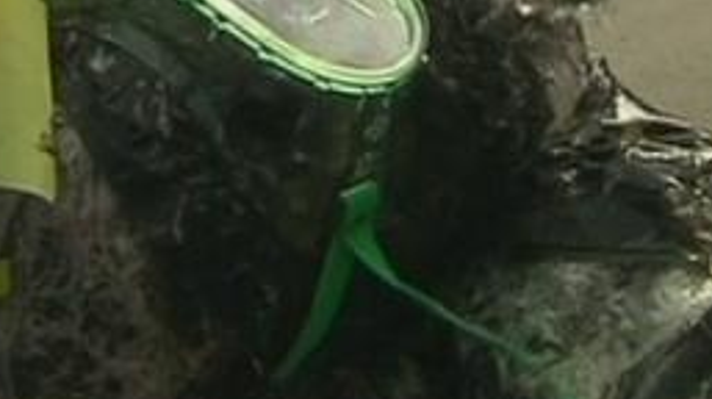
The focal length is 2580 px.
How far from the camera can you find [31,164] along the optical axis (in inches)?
73.8

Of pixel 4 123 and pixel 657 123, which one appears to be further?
pixel 657 123

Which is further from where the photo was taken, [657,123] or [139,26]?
[657,123]

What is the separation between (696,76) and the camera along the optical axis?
38.2 feet

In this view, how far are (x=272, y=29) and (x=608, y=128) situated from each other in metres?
0.44

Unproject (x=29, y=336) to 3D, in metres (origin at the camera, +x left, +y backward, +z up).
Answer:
(0.24, -1.90, -0.10)

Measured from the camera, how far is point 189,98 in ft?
6.16

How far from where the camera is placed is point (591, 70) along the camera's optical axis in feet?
7.43

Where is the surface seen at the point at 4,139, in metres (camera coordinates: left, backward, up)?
(0.26, -1.89, 0.04)

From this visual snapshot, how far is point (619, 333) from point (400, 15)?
30cm

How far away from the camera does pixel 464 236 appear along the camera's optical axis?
2.13 metres

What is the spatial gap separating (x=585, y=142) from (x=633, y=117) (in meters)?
0.10

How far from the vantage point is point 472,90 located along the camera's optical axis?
2086 mm

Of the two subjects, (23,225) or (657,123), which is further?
(657,123)

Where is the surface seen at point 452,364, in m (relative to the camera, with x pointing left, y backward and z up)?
(-0.08, -2.12, -0.13)

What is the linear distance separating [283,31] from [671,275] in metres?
0.38

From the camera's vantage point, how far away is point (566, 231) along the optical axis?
6.91 ft

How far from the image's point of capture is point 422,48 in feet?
6.47

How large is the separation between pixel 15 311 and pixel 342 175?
0.86 feet

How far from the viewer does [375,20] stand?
6.40ft

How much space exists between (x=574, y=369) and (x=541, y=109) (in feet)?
0.80
